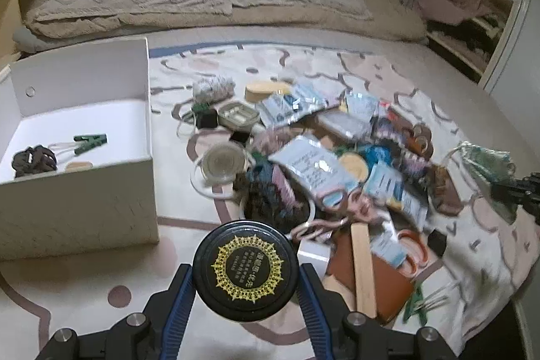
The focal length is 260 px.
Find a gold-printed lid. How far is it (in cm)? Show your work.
Pixel: (245, 271)
Opposite edges: (192, 271), (299, 271)
Size in pixels = 299 - 192 = 107 px
Physical size ≈ 4.8 cm
Depth = focal length · physical size / size in pixels = 260 · 4.8 / 107 = 11.7 cm
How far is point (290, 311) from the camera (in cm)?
21.5
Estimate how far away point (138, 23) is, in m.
0.618
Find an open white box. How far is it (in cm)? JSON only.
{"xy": [51, 208], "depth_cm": 15.7}
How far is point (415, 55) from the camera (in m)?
0.829
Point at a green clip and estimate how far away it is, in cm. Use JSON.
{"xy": [91, 141], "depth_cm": 30.4}
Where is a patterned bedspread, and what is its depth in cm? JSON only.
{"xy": [59, 316], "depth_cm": 17.3}
